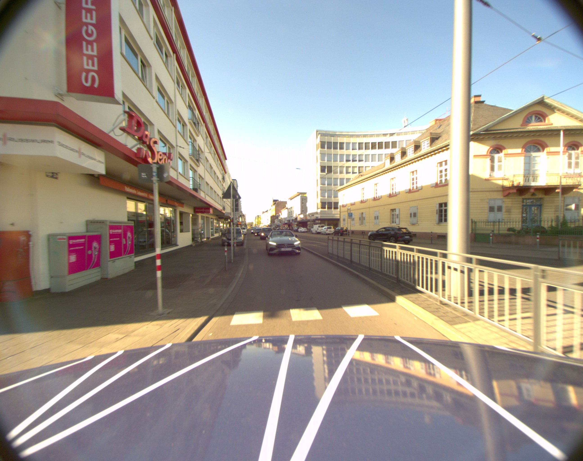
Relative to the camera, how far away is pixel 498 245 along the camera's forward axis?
15.5m

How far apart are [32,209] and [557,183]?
1184 inches

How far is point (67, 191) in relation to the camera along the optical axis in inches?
210

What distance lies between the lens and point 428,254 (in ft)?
36.7

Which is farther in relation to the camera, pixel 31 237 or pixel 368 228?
pixel 368 228

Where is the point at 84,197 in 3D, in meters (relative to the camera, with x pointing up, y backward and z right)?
(1.00, -5.86, -5.96)

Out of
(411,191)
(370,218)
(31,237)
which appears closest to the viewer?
(31,237)

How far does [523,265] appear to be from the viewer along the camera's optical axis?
315 inches

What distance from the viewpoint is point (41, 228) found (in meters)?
4.65

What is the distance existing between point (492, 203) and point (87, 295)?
25282 mm

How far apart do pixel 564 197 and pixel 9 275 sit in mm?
30787

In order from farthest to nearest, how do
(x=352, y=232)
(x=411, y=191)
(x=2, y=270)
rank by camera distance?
1. (x=352, y=232)
2. (x=411, y=191)
3. (x=2, y=270)

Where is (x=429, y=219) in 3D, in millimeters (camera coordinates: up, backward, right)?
(1356, -21514, 14332)

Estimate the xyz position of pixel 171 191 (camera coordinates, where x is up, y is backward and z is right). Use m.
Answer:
(1.85, -9.16, -5.41)

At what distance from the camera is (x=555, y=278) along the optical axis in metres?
6.07

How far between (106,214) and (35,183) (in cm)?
232

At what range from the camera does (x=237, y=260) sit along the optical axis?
10.6 metres

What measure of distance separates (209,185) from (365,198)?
23582mm

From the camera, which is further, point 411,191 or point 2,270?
point 411,191

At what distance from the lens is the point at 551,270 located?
7198 millimetres

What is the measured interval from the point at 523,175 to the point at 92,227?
90.4ft

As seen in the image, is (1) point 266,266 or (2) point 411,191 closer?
(1) point 266,266

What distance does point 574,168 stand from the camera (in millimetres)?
16516
